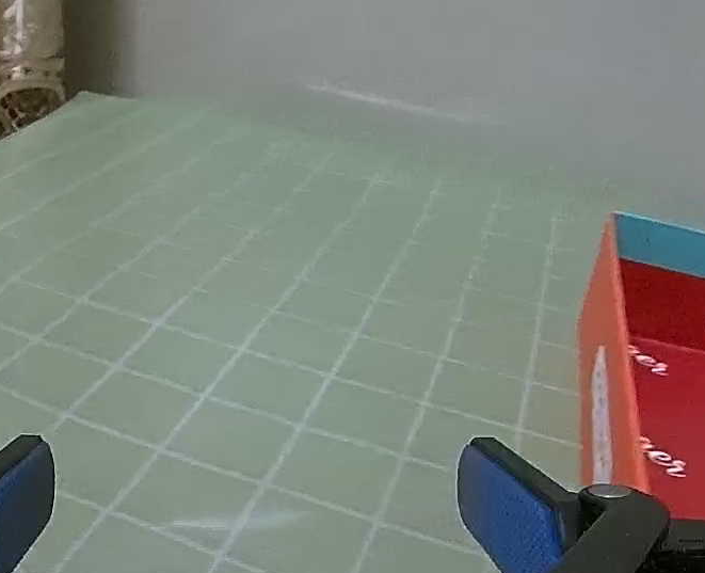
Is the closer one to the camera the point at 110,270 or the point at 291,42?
the point at 110,270

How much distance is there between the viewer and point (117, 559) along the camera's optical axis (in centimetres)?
21.2

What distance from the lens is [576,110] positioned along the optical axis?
0.54m

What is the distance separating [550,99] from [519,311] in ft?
0.76

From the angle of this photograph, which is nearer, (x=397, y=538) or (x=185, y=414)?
(x=397, y=538)

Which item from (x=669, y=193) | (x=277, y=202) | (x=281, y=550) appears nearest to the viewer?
(x=281, y=550)

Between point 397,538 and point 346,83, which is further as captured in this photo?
point 346,83

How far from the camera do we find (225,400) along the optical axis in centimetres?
28.6

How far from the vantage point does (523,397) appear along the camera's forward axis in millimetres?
312

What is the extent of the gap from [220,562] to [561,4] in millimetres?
444

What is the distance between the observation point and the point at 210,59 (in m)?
0.61

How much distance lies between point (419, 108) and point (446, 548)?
0.40m

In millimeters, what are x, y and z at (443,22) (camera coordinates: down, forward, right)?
(-187, 547, 68)

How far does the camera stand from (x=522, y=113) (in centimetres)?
55.7

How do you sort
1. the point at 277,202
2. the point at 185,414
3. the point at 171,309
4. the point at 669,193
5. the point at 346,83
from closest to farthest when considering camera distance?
the point at 185,414
the point at 171,309
the point at 277,202
the point at 669,193
the point at 346,83

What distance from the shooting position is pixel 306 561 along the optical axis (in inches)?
8.81

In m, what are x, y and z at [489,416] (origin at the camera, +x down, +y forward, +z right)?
(0.049, 0.298, 0.052)

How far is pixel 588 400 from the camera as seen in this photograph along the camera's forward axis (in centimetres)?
29.0

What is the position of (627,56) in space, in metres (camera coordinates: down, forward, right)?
(-0.157, 0.516, 0.194)

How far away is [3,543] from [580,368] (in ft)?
0.88

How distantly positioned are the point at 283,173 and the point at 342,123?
0.13 metres

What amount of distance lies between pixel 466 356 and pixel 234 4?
38.3cm

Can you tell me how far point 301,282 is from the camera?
1.215 feet
